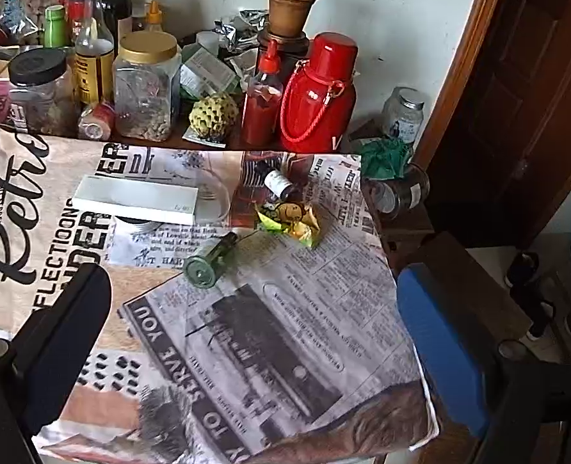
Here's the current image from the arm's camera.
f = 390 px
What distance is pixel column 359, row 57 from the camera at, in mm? 842 millimeters
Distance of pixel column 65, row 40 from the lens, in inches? 22.4 inches
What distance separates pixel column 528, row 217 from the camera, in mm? 1568 millimeters
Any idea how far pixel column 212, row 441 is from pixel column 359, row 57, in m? 0.825 meters
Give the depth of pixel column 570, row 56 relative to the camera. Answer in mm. 1157 millimeters
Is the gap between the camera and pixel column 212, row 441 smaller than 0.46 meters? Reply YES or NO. YES
